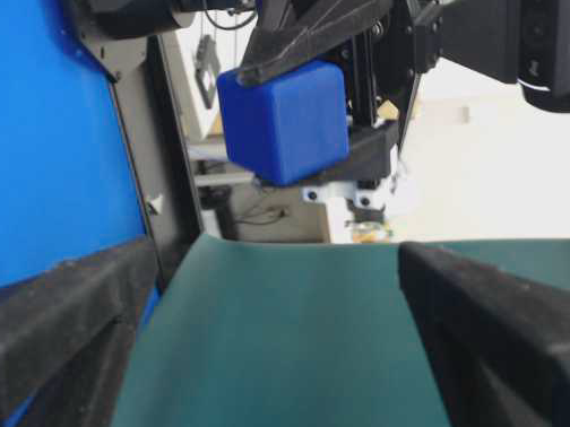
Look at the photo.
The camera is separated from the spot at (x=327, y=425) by 0.68 meters.
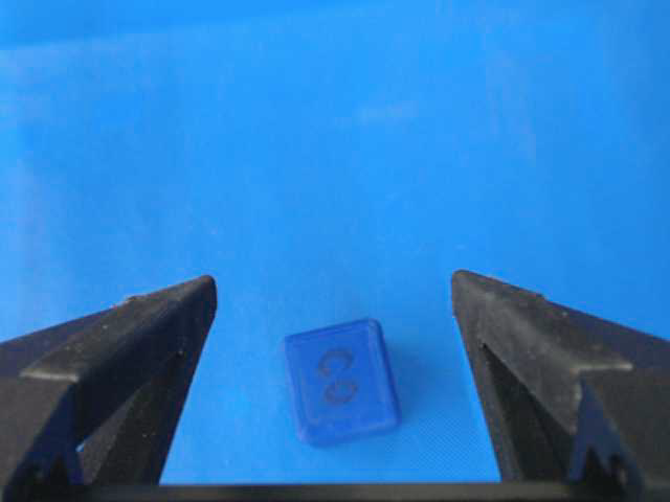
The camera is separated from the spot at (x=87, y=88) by 0.36 meters.
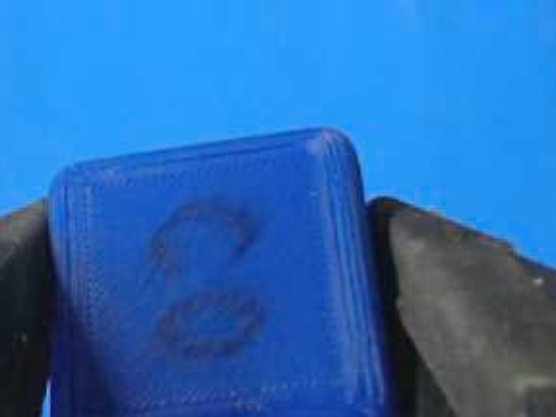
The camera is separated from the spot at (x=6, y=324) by 0.12 meters.
